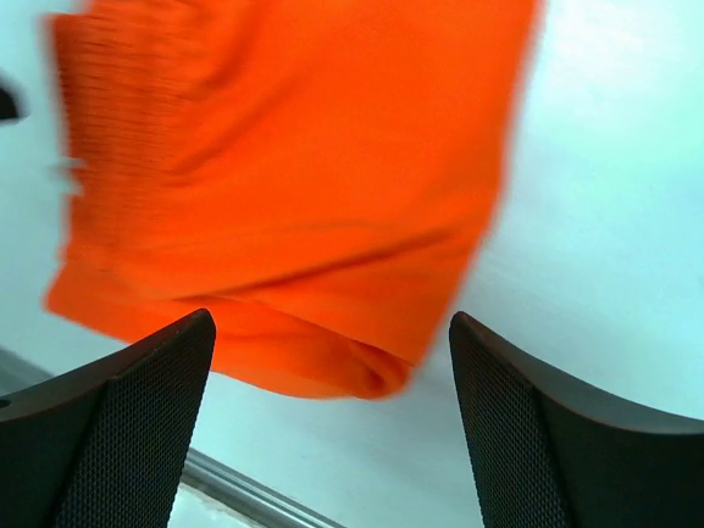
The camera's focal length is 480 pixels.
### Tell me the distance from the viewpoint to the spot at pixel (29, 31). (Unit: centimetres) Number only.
31.9

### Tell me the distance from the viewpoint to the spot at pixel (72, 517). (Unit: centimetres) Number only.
7.4

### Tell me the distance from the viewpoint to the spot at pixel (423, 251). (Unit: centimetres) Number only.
24.4

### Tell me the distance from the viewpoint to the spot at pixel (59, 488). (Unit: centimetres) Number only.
7.1

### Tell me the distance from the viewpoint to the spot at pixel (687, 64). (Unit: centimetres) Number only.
20.9

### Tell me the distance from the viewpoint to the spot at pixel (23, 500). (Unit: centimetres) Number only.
6.3

